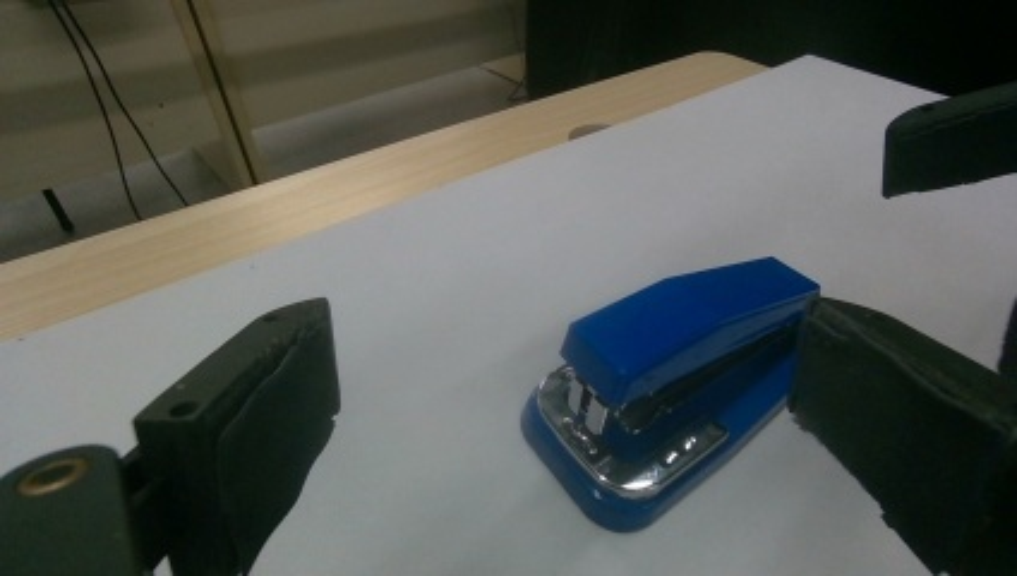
### Distance of the stapler at (672,426) from the lens, in millimetres? Format: JSON
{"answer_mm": 167}

### I'd like the real length of the stapler at (672,426), please. In millimetres, please. Format: JSON
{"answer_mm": 114}

